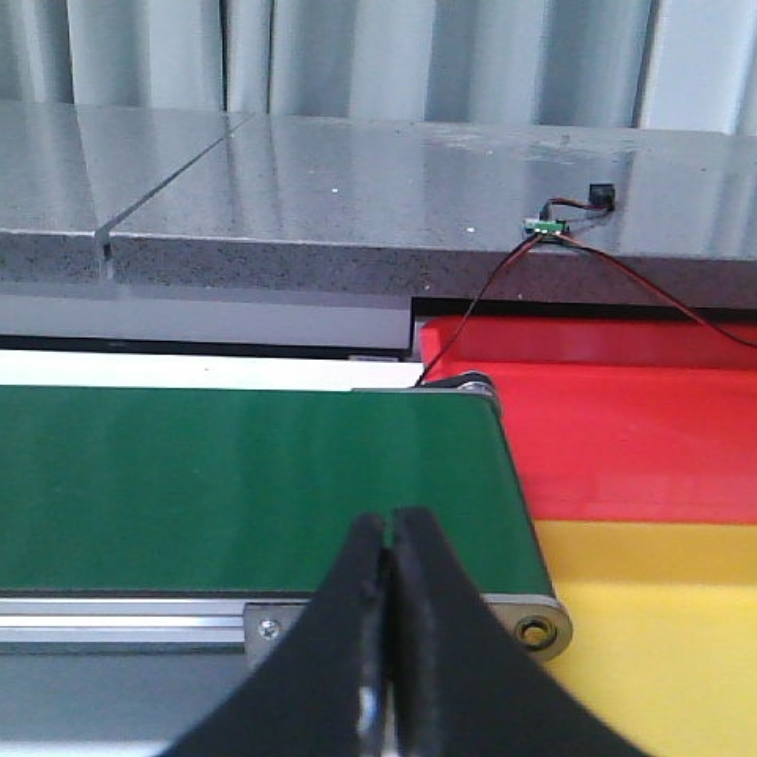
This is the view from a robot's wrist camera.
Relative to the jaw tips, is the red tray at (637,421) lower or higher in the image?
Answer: higher
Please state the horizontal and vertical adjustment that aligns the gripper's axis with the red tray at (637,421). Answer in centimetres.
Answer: 16.0 cm to the right, 15.0 cm down
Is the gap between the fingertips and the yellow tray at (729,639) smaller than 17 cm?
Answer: no
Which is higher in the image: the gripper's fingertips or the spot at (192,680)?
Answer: the gripper's fingertips
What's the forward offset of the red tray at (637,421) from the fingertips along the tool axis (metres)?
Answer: 0.376 m
